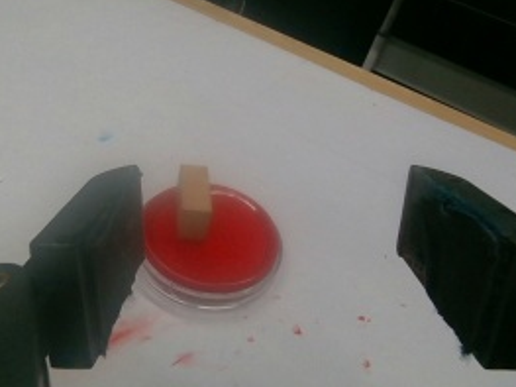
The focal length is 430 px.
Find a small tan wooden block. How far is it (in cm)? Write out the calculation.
Location: (195, 181)
Endpoints: (194, 165), (194, 238)
Size in the image = 238 - 165 = 73 px
Real size ≈ 3.9 cm
Depth = focal length * real size / size in the image = 430 * 3.9 / 73 = 23.0 cm
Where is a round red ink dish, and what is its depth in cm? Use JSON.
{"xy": [212, 274], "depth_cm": 20.7}
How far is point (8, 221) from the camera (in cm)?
22.2
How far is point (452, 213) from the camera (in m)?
0.082
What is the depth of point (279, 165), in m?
0.312
